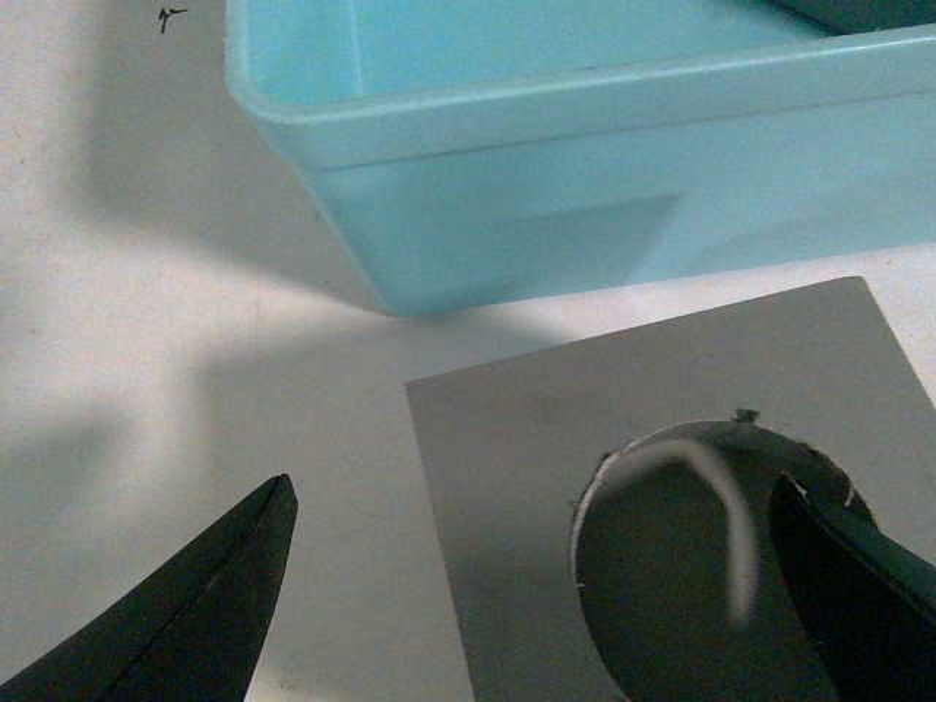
Please report the distance between the fingertips and the cube @ (512, 468). Use millimetres. No need to be exact. Return JSON.
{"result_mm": 5}
